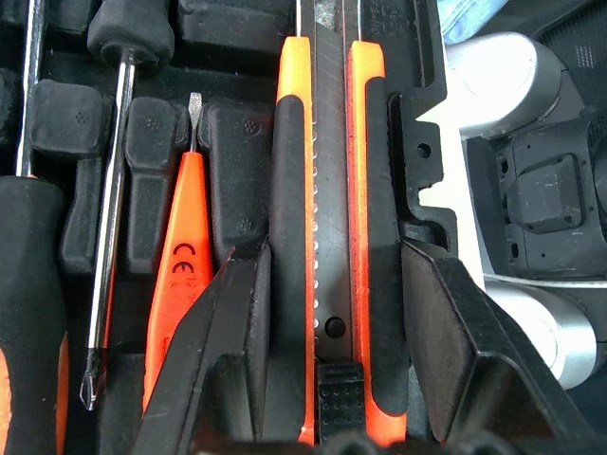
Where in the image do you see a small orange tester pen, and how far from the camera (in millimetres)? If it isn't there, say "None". (x=181, y=275), 96 millimeters
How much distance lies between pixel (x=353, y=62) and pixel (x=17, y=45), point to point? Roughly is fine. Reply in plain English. Approximately 97 millimeters.
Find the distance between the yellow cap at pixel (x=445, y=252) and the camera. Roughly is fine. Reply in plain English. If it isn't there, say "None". None
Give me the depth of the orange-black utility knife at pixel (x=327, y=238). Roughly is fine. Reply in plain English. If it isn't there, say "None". Depth: 108 millimeters.
